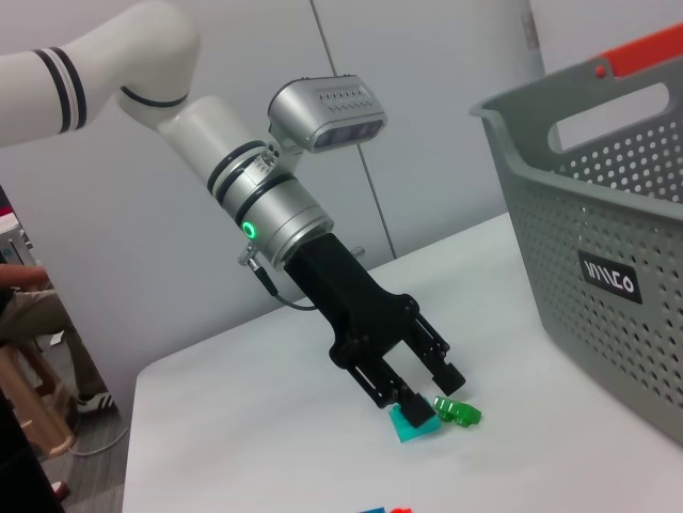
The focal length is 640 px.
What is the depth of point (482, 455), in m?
0.431
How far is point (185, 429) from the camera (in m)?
0.610
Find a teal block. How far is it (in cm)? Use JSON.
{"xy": [412, 433], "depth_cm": 47.5}
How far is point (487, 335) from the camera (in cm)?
57.8
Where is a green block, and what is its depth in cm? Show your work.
Location: (458, 412)
Edges: (433, 405), (479, 420)
Size in the image = √((479 − 433)² + (420 − 405)²) = 48 px
Physical size ≈ 3.5 cm
Depth = focal length × physical size ÷ size in the image = 640 × 3.5 ÷ 48 = 46.7 cm
